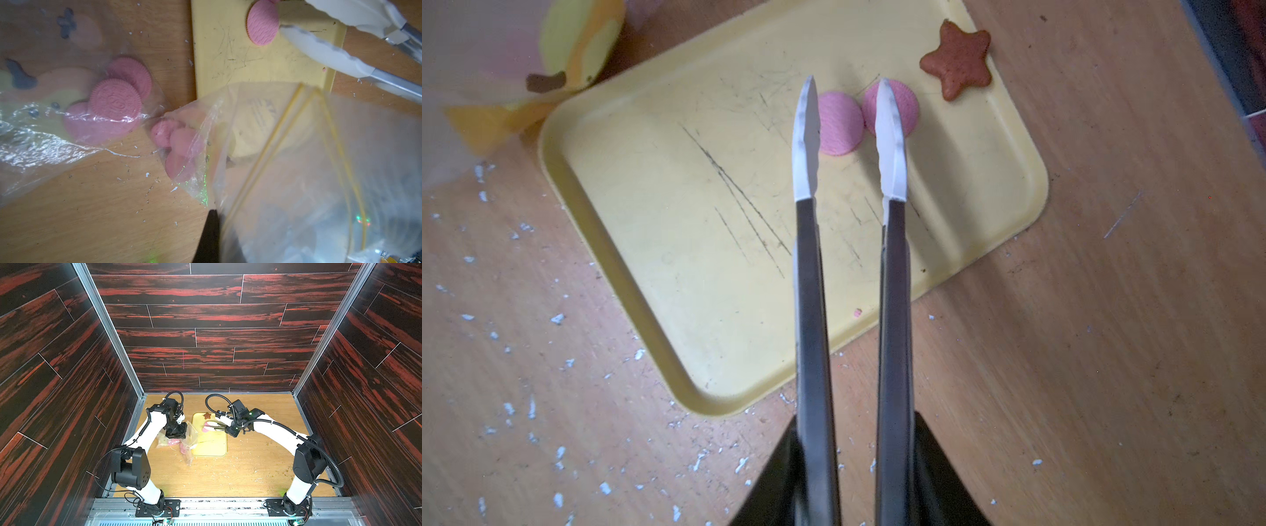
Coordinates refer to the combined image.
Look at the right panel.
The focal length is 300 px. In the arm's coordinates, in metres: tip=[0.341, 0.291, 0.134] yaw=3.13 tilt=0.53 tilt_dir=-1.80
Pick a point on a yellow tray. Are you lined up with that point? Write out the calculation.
Yellow tray: at (696, 274)
Where the gripper would land: (851, 427)
Error right in the image ≈ -0.093 m
Error up in the image ≈ 0.047 m
Image right, in the arm's axes = (cos(yaw), sin(yaw)) = (cos(3.13), sin(3.13)) = (-1.000, 0.012)
Image up, in the arm's axes = (-sin(yaw), cos(yaw)) = (-0.012, -1.000)
Move = error right · image right + error up · image up = -0.093 · (-1.000, 0.012) + 0.047 · (-0.012, -1.000) = (0.092, -0.048) m
Goal = tip + move = (0.341, 0.291) + (0.092, -0.048) = (0.433, 0.243) m
Length of the move = √(0.092² + (-0.048)²) = 0.104 m
Lined up (within 0.02 m)? 0.104 ≥ 0.02, so no
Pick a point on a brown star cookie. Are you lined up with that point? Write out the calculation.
Brown star cookie: at (957, 59)
Where the gripper would land: (851, 427)
Error right in the image ≈ 0.091 m
Error up in the image ≈ 0.194 m
Image right, in the arm's axes = (cos(yaw), sin(yaw)) = (cos(3.13), sin(3.13)) = (-1.000, 0.012)
Image up, in the arm's axes = (-sin(yaw), cos(yaw)) = (-0.012, -1.000)
Move = error right · image right + error up · image up = 0.091 · (-1.000, 0.012) + 0.194 · (-0.012, -1.000) = (-0.093, -0.193) m
Goal = tip + move = (0.341, 0.291) + (-0.093, -0.193) = (0.248, 0.098) m
Length of the move = √((-0.093)² + (-0.193)²) = 0.214 m
Lined up (within 0.02 m)? 0.214 ≥ 0.02, so no
